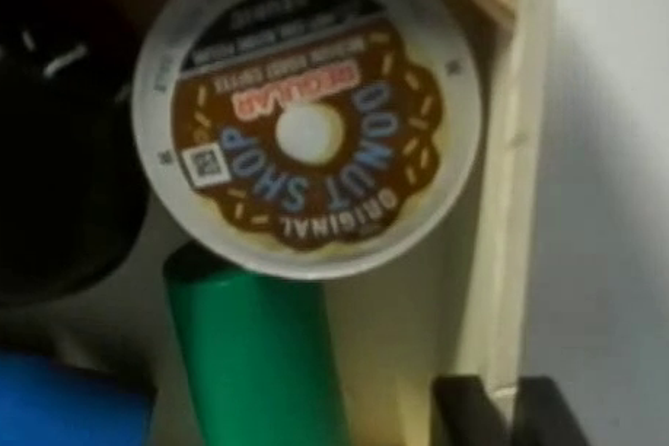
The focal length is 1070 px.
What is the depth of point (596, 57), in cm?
22.4
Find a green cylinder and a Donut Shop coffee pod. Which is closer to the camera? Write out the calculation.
Green cylinder: pixel (249, 317), depth ≈ 19.0 cm
Donut Shop coffee pod: pixel (308, 73), depth ≈ 14.9 cm
Compare the depths: 14.9 < 19.0
Closer: Donut Shop coffee pod
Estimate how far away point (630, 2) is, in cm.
21.9
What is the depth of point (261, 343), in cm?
19.2
